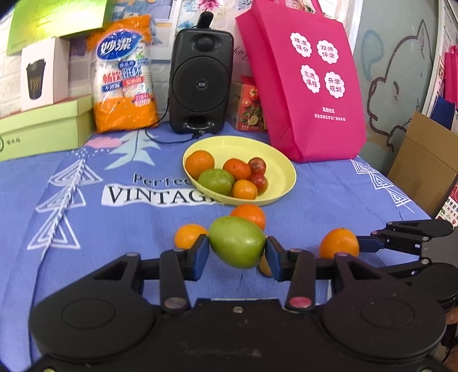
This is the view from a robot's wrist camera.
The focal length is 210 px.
How broad is the green mango (mm)?
40 mm.
What is the direct line distance between the blue tablecloth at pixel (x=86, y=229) and the green mango at pixel (x=237, y=242) (mm)?
178 mm.
